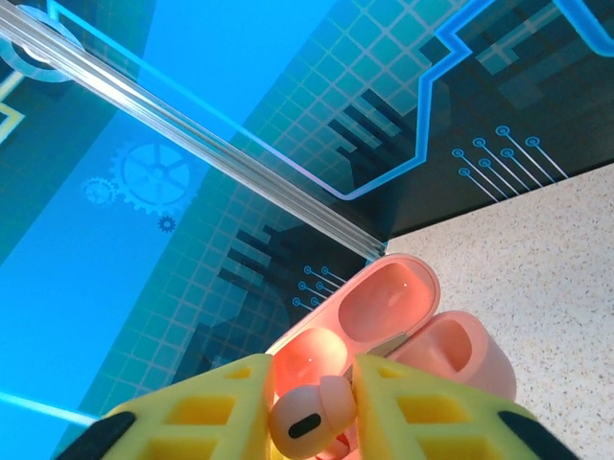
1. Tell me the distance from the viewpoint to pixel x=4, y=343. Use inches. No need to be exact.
21 inches
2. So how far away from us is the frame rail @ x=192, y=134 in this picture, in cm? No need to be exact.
72 centimetres
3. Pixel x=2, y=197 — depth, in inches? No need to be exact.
22 inches
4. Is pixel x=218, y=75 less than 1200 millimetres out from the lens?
yes
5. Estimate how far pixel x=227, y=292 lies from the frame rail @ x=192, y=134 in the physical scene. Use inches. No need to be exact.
12 inches
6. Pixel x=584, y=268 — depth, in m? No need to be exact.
0.45 metres
